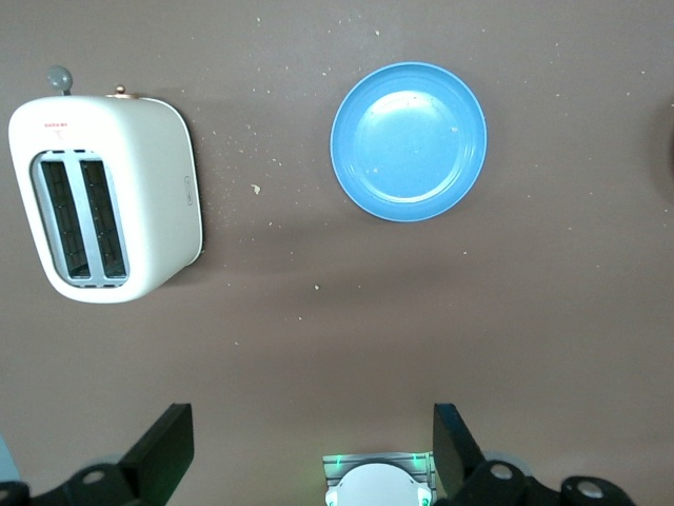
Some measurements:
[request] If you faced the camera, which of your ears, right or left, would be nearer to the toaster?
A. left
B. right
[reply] B.
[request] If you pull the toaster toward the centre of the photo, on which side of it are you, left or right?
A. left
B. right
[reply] B.
